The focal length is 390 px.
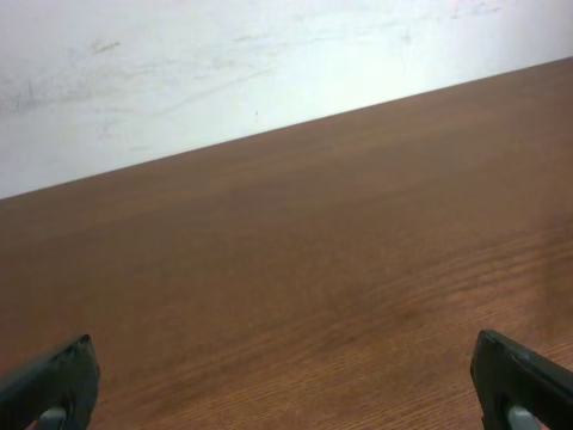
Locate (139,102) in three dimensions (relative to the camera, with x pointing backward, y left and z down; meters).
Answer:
(-0.555, 0.211, -0.162)

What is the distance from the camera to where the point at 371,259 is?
0.359m

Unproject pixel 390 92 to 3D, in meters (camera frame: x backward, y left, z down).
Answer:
(-0.664, -0.179, -0.210)

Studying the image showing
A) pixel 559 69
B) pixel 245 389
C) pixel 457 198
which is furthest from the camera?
pixel 559 69

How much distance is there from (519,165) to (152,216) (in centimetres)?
44.4

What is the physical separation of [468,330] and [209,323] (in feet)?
0.664

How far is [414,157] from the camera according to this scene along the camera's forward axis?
50.4 cm

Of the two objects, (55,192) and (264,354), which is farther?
(55,192)

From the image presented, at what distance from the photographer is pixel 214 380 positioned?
0.913 feet

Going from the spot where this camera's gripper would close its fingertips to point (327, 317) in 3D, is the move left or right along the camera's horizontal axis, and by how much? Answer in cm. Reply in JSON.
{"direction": "right", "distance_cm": 3.4}

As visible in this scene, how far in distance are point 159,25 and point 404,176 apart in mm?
376

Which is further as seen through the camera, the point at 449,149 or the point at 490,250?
the point at 449,149

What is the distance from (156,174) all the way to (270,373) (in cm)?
37.3

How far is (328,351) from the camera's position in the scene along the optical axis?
285 mm

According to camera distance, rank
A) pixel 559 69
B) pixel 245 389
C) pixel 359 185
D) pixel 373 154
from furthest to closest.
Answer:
pixel 559 69
pixel 373 154
pixel 359 185
pixel 245 389

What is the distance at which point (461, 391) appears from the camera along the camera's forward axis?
9.77 inches

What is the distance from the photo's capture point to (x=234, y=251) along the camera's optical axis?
15.57 inches

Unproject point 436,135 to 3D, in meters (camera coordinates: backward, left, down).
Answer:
(-0.547, -0.212, -0.112)

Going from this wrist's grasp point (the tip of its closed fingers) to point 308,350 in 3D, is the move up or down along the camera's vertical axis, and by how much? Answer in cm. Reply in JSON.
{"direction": "down", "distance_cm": 6.7}

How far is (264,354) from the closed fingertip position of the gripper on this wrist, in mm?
208

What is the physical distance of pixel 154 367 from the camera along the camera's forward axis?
29.4 cm

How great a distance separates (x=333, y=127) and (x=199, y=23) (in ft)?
0.804

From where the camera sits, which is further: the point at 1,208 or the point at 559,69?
the point at 559,69

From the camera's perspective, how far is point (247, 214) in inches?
17.64

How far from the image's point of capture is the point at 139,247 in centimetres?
42.1

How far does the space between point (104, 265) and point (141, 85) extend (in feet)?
0.902

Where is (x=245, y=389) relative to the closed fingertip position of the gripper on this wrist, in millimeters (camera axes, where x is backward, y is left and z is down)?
(-174, 28, 88)
